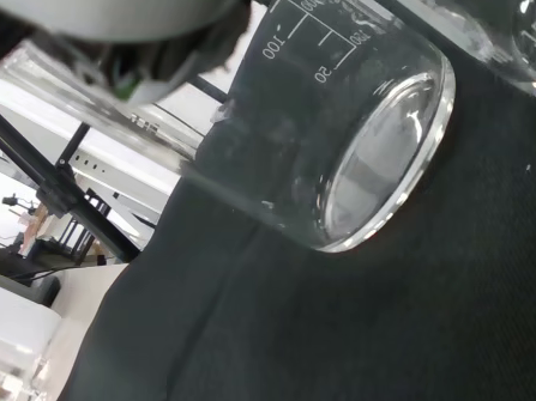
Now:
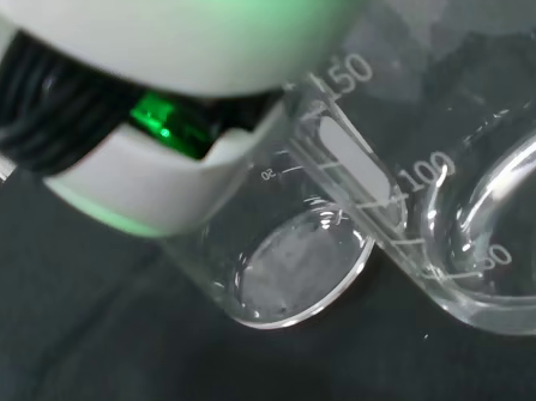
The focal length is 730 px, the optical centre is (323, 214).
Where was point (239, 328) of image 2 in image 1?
[327, 258]
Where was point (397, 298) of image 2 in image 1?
[486, 141]
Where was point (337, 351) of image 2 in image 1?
[424, 234]
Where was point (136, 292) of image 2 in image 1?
[241, 269]
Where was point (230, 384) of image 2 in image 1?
[321, 322]
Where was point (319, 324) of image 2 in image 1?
[403, 215]
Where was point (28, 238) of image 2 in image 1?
[167, 263]
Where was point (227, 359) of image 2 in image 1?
[317, 297]
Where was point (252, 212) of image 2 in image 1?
[314, 124]
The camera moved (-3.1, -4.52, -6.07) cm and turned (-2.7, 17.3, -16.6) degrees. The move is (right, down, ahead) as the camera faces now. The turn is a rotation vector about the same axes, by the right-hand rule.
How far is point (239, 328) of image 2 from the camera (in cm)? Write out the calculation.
Match in image 1: (327, 258)
Lens distortion: small
With the camera's turn undone = (327, 258) rotated by (2.7, -17.3, 16.6) degrees = (95, 191)
Shift in x = 95 - 239 = -144 px
Pixels from centre = 95 - 323 = -228 px
Depth = (focal length × move right - pixels from centre × move ahead) / shift = (730 × (-3.1) - (-228) × (-6.07)) / (-144) = (-2263 - 1383.96) / (-144) = -3646.96 / (-144) = 25.3 cm
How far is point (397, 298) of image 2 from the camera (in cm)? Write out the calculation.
Match in image 1: (486, 141)
Lens distortion: small
With the camera's turn undone = (486, 141) rotated by (2.7, -17.3, 16.6) degrees = (285, 126)
Shift in y = 126 - 298 = -172 px
Pixels from centre = 126 - 214 = -88 px
Depth = (focal length × move down - pixels from centre × move ahead) / shift = (730 × (-4.52) - (-88) × (-6.07)) / (-172) = (-3299.6 - 534.16) / (-172) = -3833.76 / (-172) = 22.3 cm
